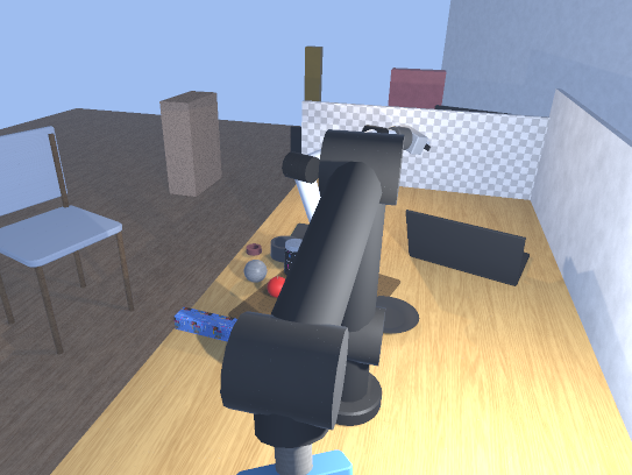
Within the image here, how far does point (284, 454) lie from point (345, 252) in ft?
0.790

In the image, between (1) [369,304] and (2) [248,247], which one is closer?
(1) [369,304]

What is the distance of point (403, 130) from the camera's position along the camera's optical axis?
143.2cm

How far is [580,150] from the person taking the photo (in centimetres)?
146.4

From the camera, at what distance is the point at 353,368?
35.48 inches

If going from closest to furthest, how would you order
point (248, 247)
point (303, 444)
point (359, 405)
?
point (303, 444)
point (359, 405)
point (248, 247)

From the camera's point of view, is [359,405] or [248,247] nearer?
[359,405]

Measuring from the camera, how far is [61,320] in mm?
2219

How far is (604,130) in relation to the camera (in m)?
1.282

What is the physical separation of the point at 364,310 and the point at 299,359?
37.5cm

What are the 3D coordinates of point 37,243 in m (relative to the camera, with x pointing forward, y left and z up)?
(1.929, 1.150, -0.027)

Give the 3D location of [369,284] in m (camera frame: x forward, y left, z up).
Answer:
(0.816, -0.091, -0.080)

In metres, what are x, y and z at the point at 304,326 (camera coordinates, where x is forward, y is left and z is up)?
(0.513, 0.013, -0.096)

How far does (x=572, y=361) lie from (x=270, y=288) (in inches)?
29.45

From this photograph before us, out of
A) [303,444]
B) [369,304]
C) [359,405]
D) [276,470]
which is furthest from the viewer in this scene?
[359,405]

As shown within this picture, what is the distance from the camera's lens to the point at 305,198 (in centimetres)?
106.3

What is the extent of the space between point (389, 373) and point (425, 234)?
0.513m

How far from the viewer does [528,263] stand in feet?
5.054

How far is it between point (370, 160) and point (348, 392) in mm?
476

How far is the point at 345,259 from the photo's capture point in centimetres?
58.9

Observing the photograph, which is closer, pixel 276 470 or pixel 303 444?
pixel 303 444

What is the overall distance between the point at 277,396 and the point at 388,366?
652mm

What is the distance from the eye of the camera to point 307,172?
3.264 feet
